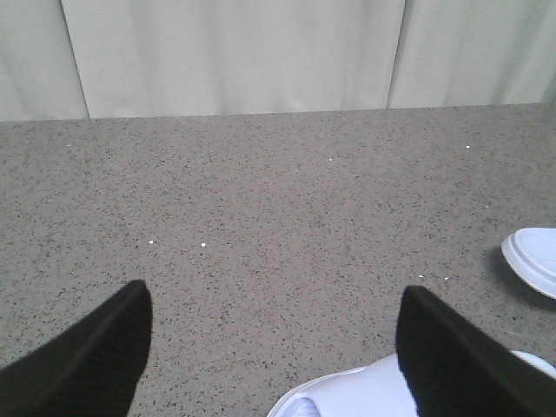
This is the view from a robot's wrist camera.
(1) What lateral offset do the fingertips have to make up to be aligned with the slipper at pixel <527, 249>? Give it in centimetres. A rough figure will do. Leave out the unit. Positive means right.
Solution: +24
(2) Along the approach direction, how far is the slipper at pixel <527, 249> past the fingertips? Give it in centimetres. A rough figure will do. Leave out the unit.
Solution: 26
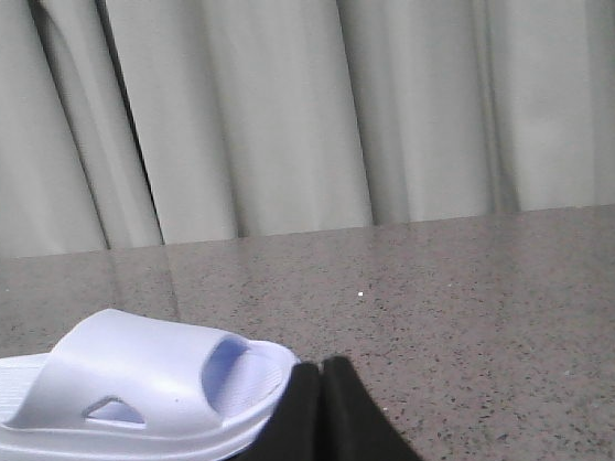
(3) What lateral offset do the fingertips have to make up to be aligned with the slipper at pixel <133, 394>? Give it in centimetres. A rough figure will do. Leave out the unit. Count right as positive.
Solution: -9
(4) Along the approach direction, how far is the slipper at pixel <133, 394> past the fingertips? Give it in centimetres. A rough figure will do. Leave out the unit.
Solution: 13
